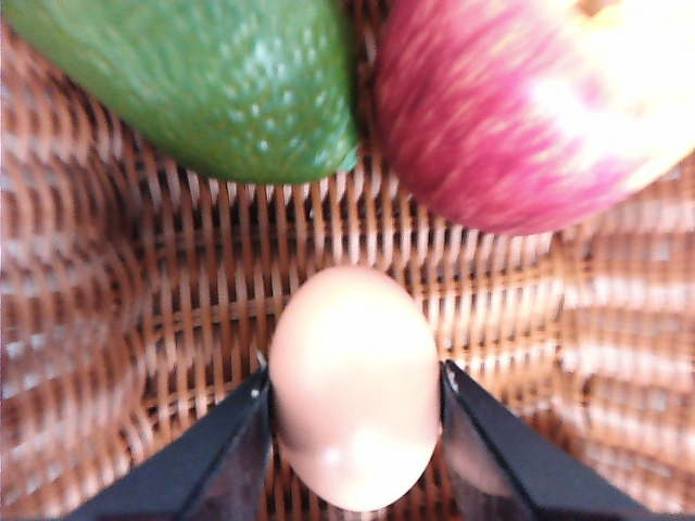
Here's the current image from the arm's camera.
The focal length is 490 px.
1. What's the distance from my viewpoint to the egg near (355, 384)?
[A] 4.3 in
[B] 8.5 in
[A]
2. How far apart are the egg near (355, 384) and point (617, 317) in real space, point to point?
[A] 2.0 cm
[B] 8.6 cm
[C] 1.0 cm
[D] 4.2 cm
[B]
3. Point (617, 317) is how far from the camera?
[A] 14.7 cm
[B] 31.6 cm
[A]
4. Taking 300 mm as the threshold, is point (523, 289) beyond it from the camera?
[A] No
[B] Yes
[A]
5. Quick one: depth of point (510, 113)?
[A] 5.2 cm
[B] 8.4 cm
[B]
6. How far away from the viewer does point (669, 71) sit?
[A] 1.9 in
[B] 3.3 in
[B]
